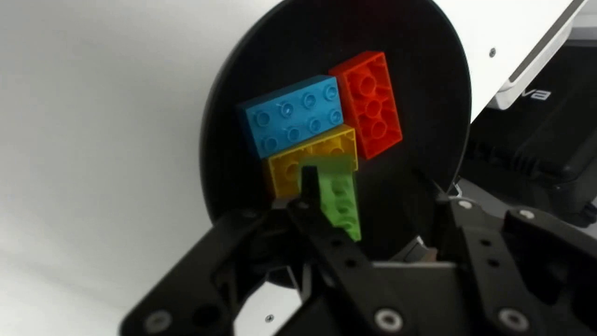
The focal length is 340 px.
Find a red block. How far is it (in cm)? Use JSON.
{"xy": [373, 105], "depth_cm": 19.8}
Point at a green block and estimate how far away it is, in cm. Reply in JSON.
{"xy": [344, 200], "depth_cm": 16.9}
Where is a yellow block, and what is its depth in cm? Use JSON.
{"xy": [285, 176], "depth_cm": 18.4}
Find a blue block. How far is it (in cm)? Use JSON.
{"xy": [293, 116], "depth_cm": 17.9}
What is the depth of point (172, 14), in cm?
18.7
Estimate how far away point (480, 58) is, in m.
0.295
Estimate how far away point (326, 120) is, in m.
0.189
